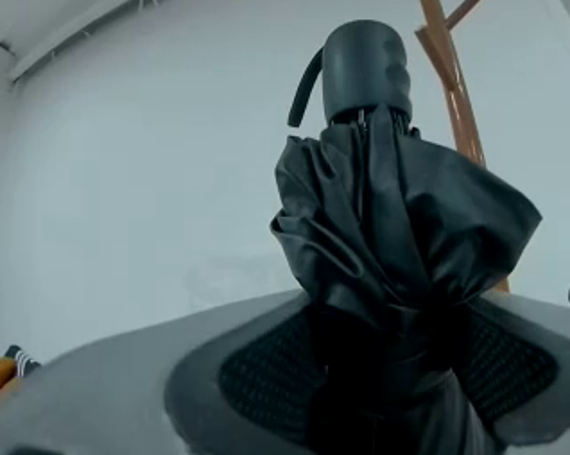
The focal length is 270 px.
> Can you tell me whether the surface at (293, 54) or the umbrella @ (397, 224) is closer to the camera?
umbrella @ (397, 224)
> How far away from the viewer does the surface at (239, 20) sit in m? Leave out the unit.
1.047
> How far does the camera sit from the surface at (382, 221) in m? Leave out the unit.
0.094
> Is the surface at (319, 228) or the surface at (266, 273) the nearer one?
surface at (319, 228)
> Say the depth of the surface at (282, 29). Use m. Leave out the unit.
0.940
